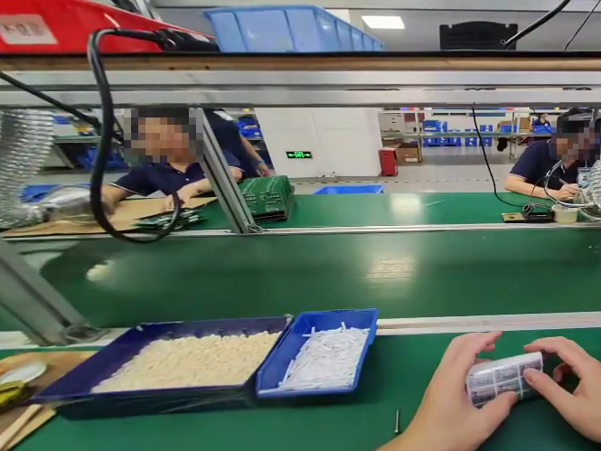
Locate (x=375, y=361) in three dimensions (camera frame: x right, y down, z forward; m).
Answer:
(0.102, 0.272, 0.457)

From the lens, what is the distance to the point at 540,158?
36.26 inches

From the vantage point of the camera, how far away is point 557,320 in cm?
35.7

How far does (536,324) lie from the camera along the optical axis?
364 mm

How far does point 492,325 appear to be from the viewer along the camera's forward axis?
0.413 metres

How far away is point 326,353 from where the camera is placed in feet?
1.579

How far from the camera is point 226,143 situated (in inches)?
88.60

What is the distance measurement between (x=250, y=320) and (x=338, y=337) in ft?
0.470

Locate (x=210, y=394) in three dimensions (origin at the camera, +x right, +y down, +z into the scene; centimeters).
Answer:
(-8.7, 25.9, 45.8)

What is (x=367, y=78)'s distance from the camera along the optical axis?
11.90 inches

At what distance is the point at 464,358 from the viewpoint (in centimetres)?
28.7

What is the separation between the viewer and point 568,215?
63.5 cm

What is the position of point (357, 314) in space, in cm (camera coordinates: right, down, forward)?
(8.1, 18.8, 49.0)
